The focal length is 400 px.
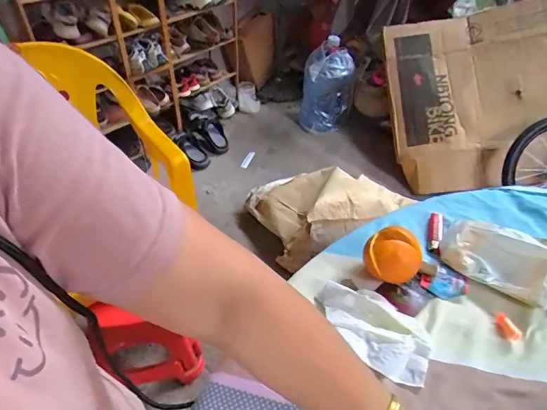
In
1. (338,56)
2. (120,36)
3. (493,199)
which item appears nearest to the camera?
(493,199)

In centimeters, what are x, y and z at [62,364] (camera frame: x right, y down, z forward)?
(-11.3, 8.6, 21.6)

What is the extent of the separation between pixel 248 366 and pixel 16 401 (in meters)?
0.166

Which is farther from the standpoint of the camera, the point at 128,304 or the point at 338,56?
the point at 338,56

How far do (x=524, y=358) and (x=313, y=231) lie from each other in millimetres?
884

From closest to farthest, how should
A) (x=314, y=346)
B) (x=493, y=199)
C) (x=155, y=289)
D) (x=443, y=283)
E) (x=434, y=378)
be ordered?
(x=155, y=289) < (x=314, y=346) < (x=434, y=378) < (x=443, y=283) < (x=493, y=199)

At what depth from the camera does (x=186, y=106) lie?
225.1cm

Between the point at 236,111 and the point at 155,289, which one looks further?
the point at 236,111

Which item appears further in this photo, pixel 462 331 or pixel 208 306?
pixel 462 331

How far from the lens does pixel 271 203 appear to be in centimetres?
173.7

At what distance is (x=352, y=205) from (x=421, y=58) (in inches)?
44.89

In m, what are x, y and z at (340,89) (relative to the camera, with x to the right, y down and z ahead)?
(0.374, -0.642, 2.225)

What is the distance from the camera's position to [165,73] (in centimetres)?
210.2

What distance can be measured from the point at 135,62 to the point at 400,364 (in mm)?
1761

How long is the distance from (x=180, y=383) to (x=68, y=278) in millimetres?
1171

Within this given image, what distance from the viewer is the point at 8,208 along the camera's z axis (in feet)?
0.613

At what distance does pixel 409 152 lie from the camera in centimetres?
213.3

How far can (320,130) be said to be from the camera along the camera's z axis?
2.435 metres

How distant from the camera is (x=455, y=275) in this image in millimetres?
562

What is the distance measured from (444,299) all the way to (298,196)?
1.159m

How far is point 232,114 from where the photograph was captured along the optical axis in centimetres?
251.2

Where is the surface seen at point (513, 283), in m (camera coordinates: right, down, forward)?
(0.320, 0.105, 0.534)

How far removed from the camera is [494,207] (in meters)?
0.675
